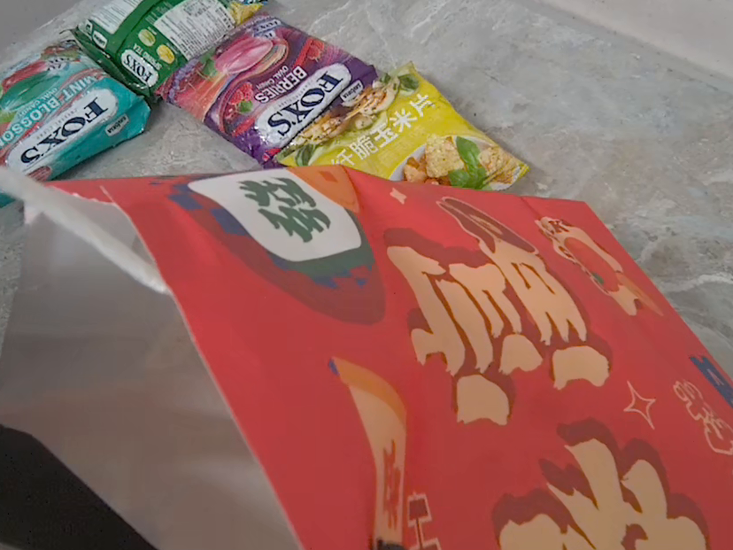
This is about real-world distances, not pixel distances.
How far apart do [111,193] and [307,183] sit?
65 millimetres

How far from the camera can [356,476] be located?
10.6 centimetres

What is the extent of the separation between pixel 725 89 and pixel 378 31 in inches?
12.22

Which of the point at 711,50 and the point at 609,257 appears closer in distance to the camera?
the point at 609,257

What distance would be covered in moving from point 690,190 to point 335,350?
0.40 m

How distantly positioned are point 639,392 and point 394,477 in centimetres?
13.3

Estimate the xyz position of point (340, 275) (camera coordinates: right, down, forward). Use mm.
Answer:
(-7, 0, 158)

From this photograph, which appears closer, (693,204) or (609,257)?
(609,257)

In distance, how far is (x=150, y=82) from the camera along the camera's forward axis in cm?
54.4

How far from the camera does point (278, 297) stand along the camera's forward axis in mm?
133

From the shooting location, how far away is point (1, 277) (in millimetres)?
455

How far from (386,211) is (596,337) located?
9.0cm

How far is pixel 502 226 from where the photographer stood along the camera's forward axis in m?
0.24

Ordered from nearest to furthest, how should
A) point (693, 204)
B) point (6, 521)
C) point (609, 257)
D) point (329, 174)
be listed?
point (6, 521)
point (329, 174)
point (609, 257)
point (693, 204)

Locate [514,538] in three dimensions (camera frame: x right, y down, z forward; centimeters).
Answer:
(3.6, 5.9, 14.7)

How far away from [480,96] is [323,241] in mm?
383

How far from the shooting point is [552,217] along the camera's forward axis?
11.62 inches

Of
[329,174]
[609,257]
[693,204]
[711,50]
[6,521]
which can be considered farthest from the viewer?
[711,50]

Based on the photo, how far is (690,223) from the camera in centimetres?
42.2

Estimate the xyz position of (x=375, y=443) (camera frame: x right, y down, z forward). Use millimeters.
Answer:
(2, 30, 117)

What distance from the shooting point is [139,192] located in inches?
5.40

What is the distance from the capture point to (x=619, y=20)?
55.0 centimetres
